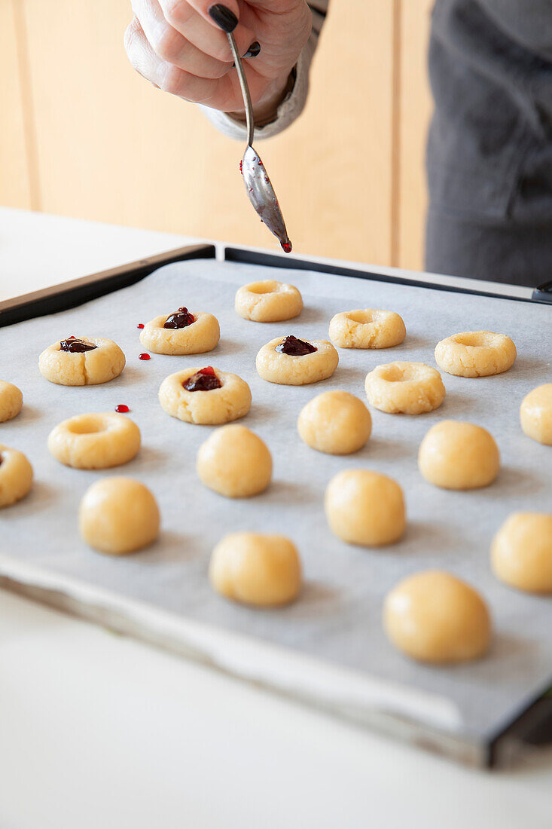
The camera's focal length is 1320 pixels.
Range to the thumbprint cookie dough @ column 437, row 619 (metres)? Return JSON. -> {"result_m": 0.428}
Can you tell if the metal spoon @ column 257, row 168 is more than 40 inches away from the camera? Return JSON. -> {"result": false}
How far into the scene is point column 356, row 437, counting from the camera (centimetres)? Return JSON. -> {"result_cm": 54.8}
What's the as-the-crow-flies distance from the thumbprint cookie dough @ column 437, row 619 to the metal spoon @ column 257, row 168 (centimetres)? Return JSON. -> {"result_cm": 27.3}
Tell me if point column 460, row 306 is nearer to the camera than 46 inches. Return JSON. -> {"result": true}
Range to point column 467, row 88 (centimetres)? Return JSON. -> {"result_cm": 75.4}
